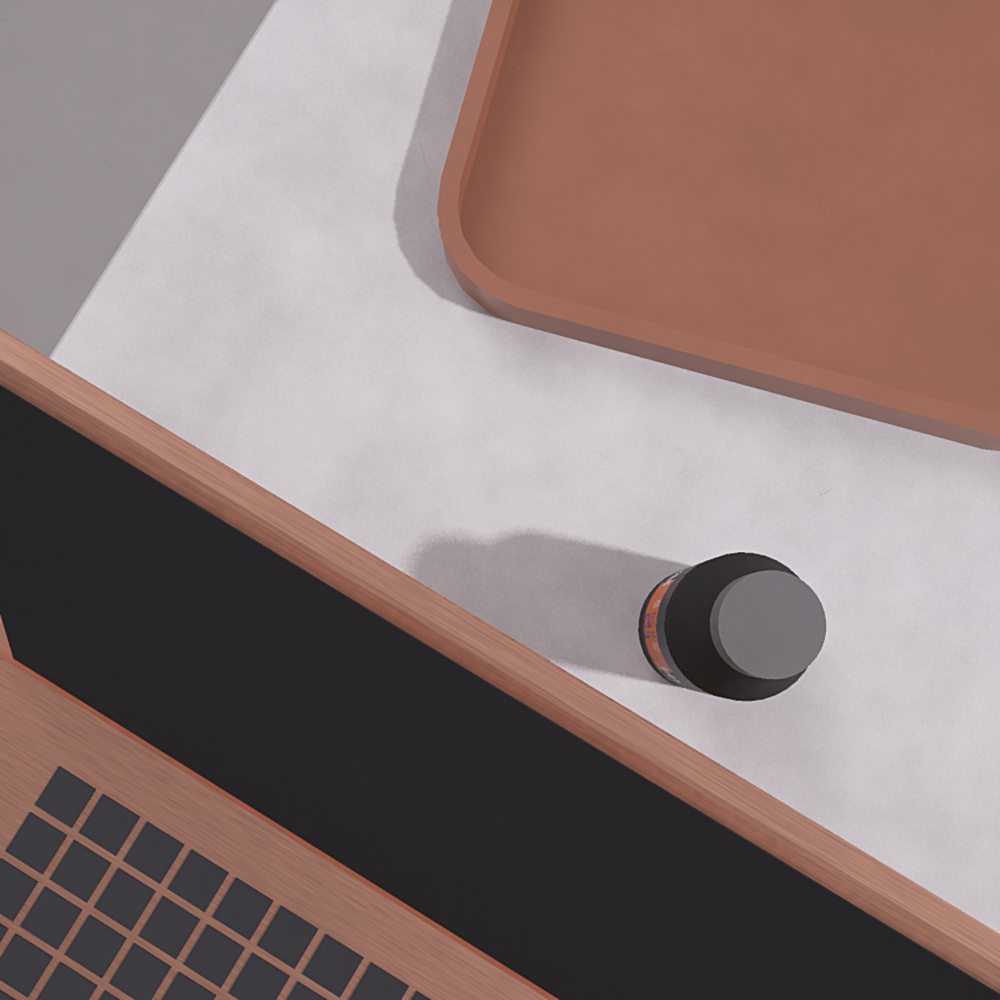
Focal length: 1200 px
1. Find the depth of the bottle at 732,627.
About 333 millimeters from the camera.
2. Depth of the spot at pixel 6,257 minus depth of the spot at pixel 932,398?
Something like 716 millimeters.
3. Estimate the distance between the camera and the spot at pixel 788,495.
It's 462 millimeters away.
4. Please tell me the depth of the spot at pixel 587,443 as seen from the camera.
It's about 464 millimeters away.
5. How far away from the viewer does the spot at pixel 425,575 sit?
It's roughly 458 millimeters from the lens.
6. does the spot at pixel 966,463 exceed 300 millimeters in distance from the camera
Reply YES or NO.
YES
